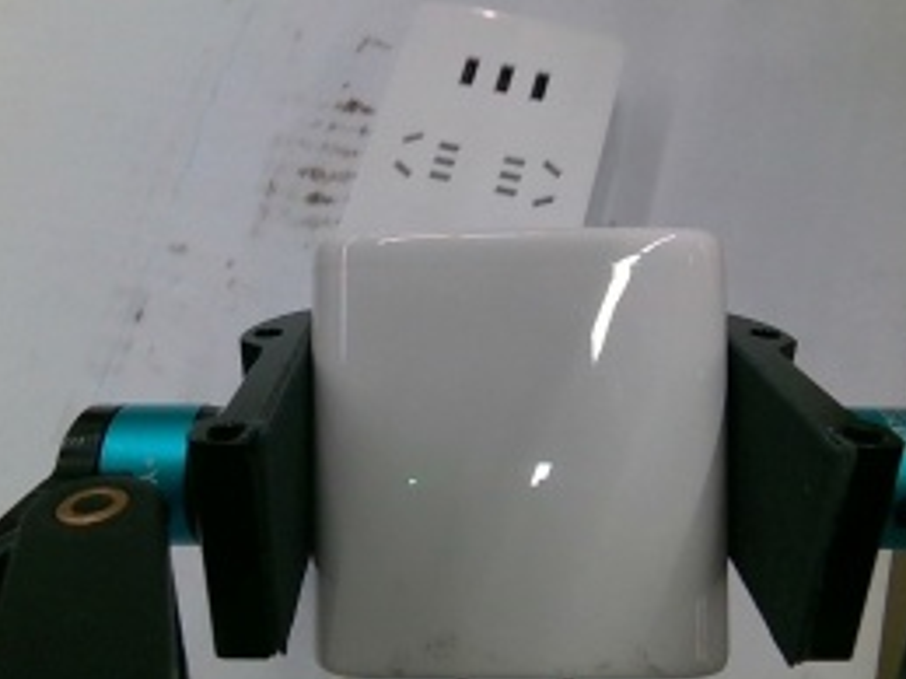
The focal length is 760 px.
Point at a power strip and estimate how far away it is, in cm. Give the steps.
Pixel: (494, 110)
Opposite edges: (379, 112), (597, 163)
Size in pixels = √((597 − 379)² + (163 − 112)²) = 224 px
Physical size ≈ 8.5 cm
Distance from the camera = focal length × physical size ÷ size in pixels = 760 × 8.5 ÷ 224 = 28.8 cm
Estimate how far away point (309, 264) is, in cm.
30.6
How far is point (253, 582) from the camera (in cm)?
7.8
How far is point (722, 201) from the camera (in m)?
0.308
